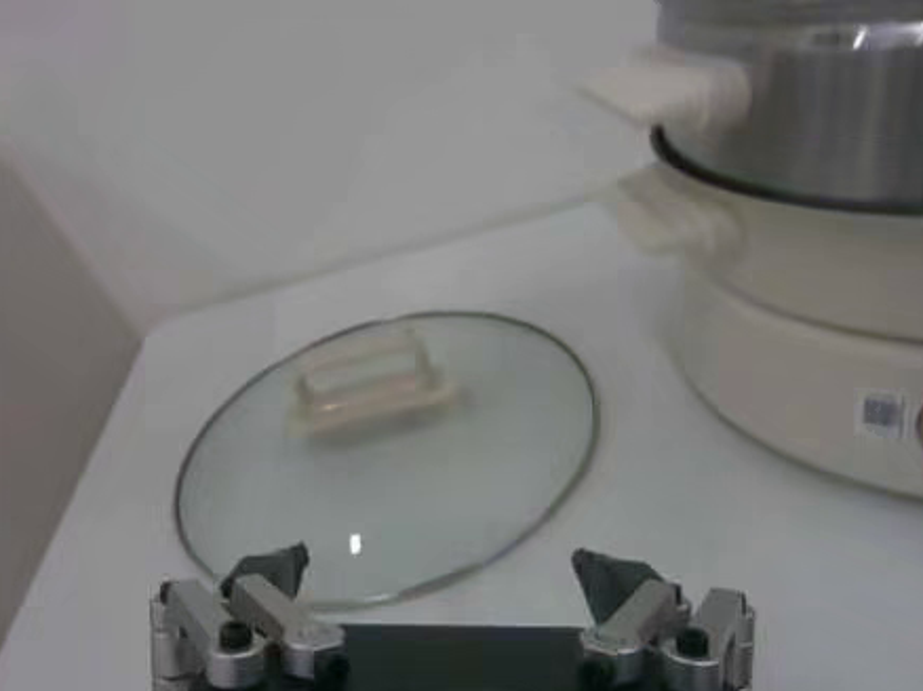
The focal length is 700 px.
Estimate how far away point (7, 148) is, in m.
0.608
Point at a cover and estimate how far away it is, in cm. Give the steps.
Location: (437, 475)
Endpoints: (185, 552), (585, 368)
Span in pixels = sqrt((585 - 185)^2 + (552 - 368)^2) = 440 px
True span ≈ 27.9 cm
Depth = focal length * true span / span in pixels = 700 * 27.9 / 440 = 44.4 cm
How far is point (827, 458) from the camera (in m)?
0.329
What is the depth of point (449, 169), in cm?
65.2
